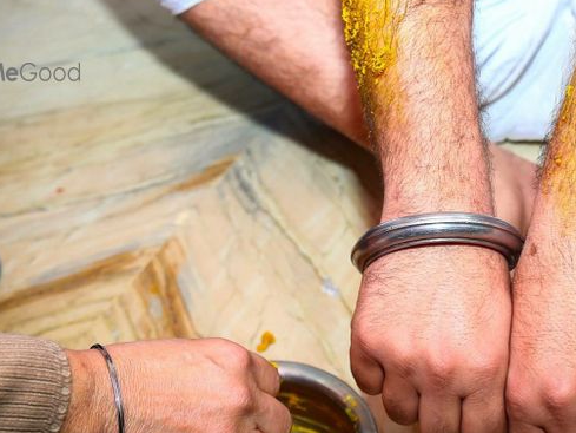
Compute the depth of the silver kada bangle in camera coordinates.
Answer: 57.9 cm
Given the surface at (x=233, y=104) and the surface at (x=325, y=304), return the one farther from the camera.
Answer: the surface at (x=233, y=104)
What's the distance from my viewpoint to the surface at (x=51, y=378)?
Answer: 53.0 cm
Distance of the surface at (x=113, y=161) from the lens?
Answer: 92.0 cm
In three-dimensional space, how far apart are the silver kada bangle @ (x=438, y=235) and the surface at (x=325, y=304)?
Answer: 22.7 cm
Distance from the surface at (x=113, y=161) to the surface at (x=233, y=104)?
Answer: 11.0 cm
